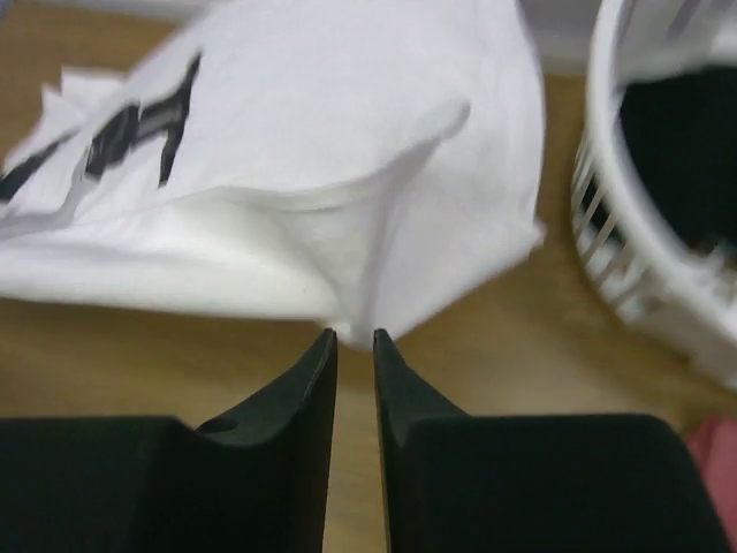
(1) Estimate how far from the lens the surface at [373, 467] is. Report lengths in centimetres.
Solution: Roughly 37.1 centimetres.
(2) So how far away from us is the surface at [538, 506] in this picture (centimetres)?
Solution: Approximately 3.0 centimetres.
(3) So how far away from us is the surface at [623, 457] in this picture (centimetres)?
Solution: I'd estimate 3.2 centimetres.
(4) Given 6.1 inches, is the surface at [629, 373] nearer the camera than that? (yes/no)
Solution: no
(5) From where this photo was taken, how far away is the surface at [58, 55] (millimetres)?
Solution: Depth: 579 millimetres.
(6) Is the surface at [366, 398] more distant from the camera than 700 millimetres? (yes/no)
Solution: no
